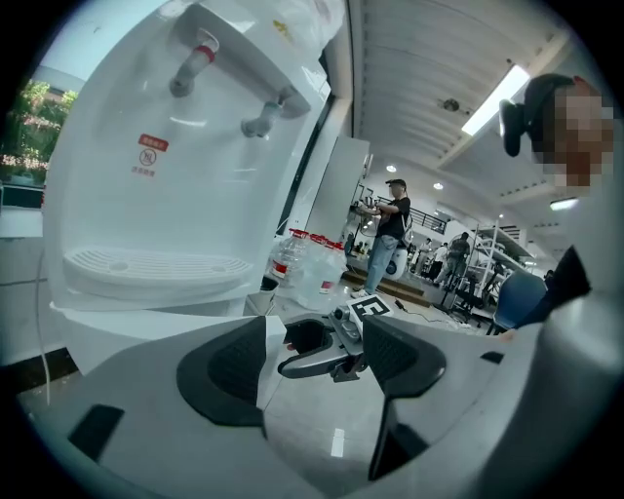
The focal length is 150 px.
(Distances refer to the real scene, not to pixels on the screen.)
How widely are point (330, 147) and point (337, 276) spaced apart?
5.194ft

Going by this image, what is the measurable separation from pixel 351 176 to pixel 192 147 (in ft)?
5.768

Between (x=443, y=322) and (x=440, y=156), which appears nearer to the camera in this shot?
(x=443, y=322)

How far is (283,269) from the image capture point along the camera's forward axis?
3.376 ft

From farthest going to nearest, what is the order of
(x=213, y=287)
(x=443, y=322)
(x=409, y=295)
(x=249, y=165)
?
(x=409, y=295), (x=443, y=322), (x=249, y=165), (x=213, y=287)

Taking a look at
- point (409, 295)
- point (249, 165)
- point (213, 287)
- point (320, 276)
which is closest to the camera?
point (213, 287)

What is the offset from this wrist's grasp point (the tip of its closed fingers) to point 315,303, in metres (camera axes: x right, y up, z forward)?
(-0.005, -0.345, 0.905)

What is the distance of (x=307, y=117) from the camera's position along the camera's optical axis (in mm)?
204

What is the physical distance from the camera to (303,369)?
156 mm

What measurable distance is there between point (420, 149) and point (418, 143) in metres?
0.185

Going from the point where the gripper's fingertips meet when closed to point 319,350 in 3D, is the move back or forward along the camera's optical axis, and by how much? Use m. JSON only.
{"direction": "forward", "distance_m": 0.075}

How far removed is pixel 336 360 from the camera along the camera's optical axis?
17.4 centimetres

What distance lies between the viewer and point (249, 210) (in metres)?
0.214

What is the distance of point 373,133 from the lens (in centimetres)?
245.6

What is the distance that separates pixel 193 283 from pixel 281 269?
920 mm

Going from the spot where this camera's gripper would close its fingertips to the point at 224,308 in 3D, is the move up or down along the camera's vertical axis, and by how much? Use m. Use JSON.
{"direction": "down", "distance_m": 0.064}

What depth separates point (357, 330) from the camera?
0.678 feet

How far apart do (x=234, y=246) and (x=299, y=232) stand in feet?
2.826

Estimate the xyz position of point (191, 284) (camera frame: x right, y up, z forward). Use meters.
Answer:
(-0.127, -0.037, 0.123)

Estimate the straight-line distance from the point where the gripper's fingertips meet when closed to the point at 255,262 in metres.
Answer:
0.161

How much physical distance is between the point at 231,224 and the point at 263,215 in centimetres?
5.1

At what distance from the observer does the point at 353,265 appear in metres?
2.658

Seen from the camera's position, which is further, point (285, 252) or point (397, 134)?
point (397, 134)

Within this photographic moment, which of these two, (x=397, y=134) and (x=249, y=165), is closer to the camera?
(x=249, y=165)

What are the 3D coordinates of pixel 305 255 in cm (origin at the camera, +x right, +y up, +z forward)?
(-6.8, -5.7, 106.0)

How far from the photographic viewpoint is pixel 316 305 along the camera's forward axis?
3.350 ft

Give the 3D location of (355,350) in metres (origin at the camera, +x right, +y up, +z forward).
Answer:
(0.058, -0.148, 0.183)
